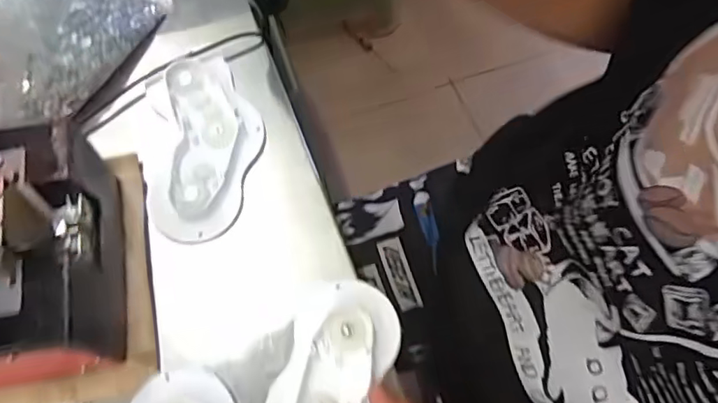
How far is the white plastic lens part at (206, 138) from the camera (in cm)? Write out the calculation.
Edge pixels: (206, 55), (206, 243)
True span ~ 13.2 cm
Span in pixels = 243 - 55 = 188 px
Focal length ~ 550 px
Distance = focal length * true span / span in pixels = 550 * 13.2 / 188 = 38.6 cm
